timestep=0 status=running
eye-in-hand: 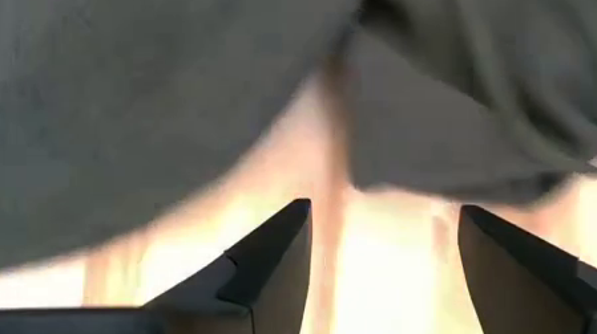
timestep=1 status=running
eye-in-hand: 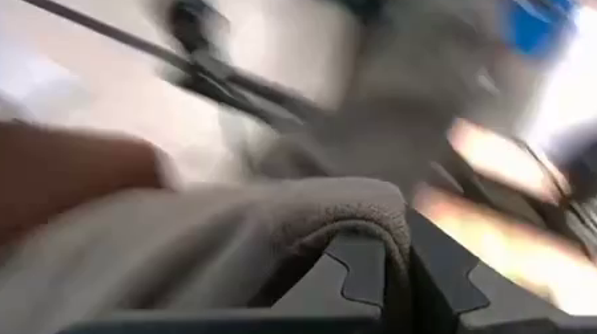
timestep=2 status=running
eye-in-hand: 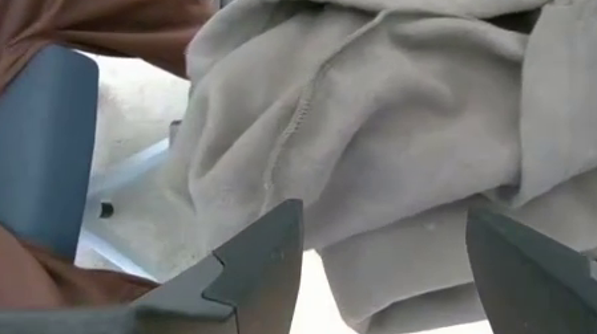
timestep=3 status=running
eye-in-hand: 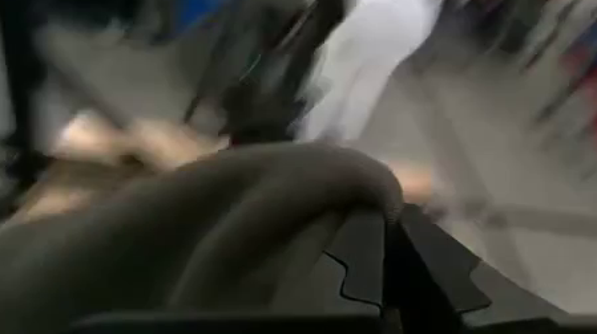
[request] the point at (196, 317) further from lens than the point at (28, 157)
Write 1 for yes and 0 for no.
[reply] 0
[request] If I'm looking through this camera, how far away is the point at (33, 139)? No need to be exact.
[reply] About 682 millimeters.
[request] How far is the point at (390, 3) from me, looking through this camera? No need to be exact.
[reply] About 1606 millimeters.
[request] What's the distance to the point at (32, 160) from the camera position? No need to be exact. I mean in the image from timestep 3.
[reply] About 706 millimeters.
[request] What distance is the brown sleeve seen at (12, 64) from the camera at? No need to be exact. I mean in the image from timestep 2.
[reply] About 620 millimeters.
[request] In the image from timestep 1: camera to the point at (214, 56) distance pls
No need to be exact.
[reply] About 674 millimeters.
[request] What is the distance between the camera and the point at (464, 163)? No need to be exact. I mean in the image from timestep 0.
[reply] About 186 millimeters.
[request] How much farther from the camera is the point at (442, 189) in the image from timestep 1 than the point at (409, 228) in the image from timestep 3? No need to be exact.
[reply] 579 millimeters.
